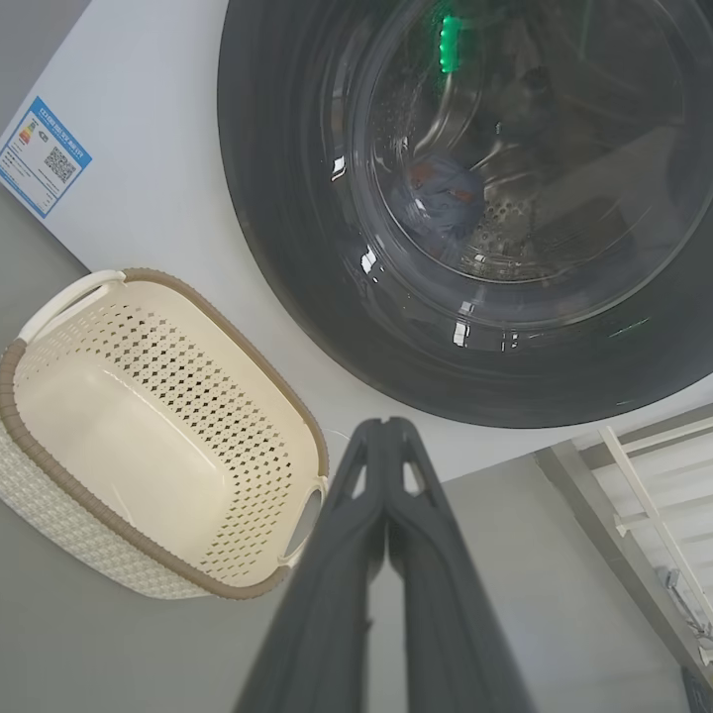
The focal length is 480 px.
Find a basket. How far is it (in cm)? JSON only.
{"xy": [146, 444], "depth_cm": 51.2}
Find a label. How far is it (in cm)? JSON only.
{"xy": [40, 164], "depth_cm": 46.0}
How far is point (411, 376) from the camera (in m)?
0.464
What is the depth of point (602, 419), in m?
0.449
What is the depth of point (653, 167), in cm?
40.5
